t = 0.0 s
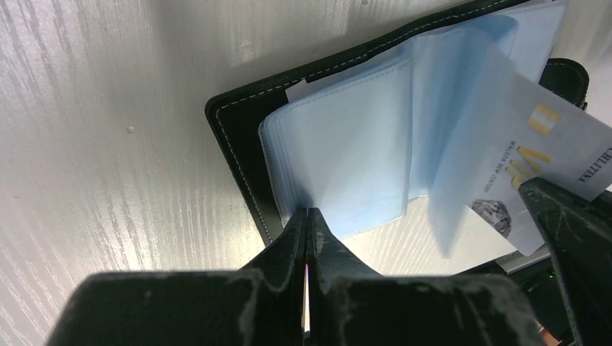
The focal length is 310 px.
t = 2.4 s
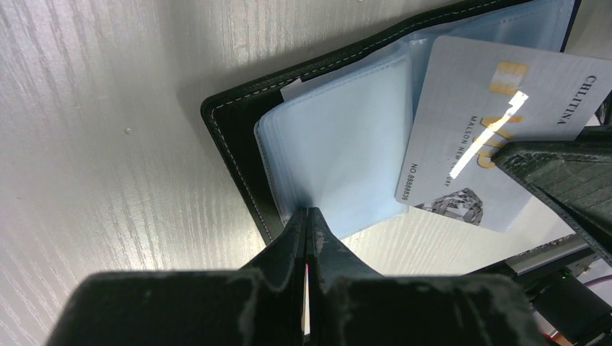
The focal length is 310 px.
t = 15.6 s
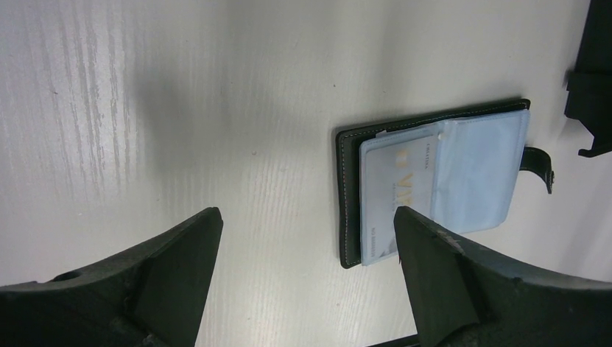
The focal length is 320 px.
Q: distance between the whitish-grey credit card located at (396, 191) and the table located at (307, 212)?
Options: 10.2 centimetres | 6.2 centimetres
6.2 centimetres
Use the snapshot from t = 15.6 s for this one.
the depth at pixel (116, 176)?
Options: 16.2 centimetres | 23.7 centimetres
16.2 centimetres
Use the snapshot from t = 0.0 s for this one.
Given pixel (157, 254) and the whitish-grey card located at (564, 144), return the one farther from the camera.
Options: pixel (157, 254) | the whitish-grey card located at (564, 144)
pixel (157, 254)
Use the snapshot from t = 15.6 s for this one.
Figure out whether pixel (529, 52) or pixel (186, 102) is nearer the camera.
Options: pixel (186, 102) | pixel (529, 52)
pixel (186, 102)
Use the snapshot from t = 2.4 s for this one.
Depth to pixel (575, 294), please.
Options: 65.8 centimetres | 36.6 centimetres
36.6 centimetres
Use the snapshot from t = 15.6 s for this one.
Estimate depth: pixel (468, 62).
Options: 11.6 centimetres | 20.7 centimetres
20.7 centimetres
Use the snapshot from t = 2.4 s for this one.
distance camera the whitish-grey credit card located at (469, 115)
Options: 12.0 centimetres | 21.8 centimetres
12.0 centimetres
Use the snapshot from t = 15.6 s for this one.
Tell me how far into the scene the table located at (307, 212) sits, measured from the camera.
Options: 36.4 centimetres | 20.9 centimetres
20.9 centimetres
